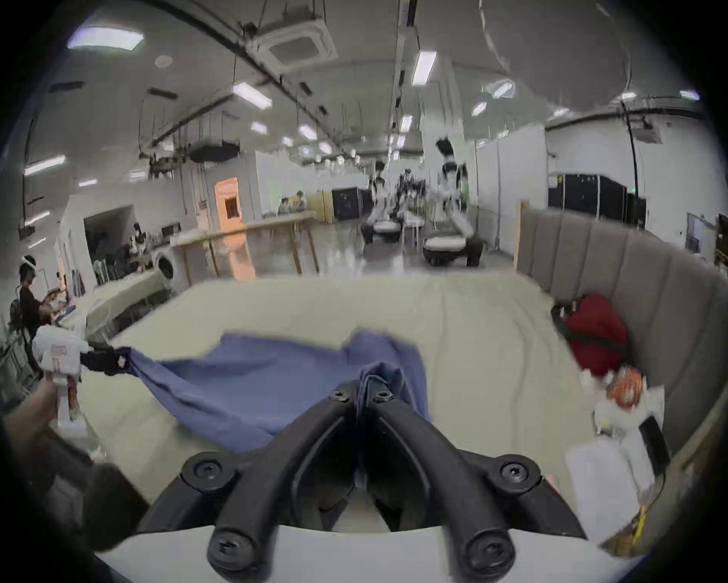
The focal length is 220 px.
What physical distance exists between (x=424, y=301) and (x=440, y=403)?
438 millimetres

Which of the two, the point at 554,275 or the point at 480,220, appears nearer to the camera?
the point at 554,275

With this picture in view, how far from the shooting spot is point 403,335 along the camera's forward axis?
0.58 m

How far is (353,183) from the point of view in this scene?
748.8 cm

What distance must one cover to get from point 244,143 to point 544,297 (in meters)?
9.64

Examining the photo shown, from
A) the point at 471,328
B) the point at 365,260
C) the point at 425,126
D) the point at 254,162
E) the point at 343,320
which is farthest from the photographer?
the point at 254,162

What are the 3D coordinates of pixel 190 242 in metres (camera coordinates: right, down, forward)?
(-1.955, -0.555, 1.897)

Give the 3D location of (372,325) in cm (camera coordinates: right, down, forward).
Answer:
(2.7, 10.1, 64.7)

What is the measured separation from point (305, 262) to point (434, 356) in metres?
3.13

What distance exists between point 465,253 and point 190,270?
3.35 m

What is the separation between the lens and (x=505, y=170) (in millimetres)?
2266

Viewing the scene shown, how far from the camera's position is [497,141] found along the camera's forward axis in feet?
7.29

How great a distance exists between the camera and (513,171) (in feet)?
6.88

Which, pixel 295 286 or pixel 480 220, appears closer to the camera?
pixel 295 286

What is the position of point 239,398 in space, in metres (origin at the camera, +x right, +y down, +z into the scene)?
(-0.257, 0.222, 0.367)

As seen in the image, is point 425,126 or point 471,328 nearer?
point 471,328

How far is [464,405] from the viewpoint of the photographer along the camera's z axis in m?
0.35

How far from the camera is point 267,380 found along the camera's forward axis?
425 mm

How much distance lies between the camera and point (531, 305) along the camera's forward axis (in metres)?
0.63

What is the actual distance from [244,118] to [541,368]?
393.16 inches

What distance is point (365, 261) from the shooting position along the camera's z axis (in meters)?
2.98

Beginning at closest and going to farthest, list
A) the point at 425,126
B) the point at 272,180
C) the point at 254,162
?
the point at 425,126
the point at 254,162
the point at 272,180

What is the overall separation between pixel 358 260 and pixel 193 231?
2.35 meters
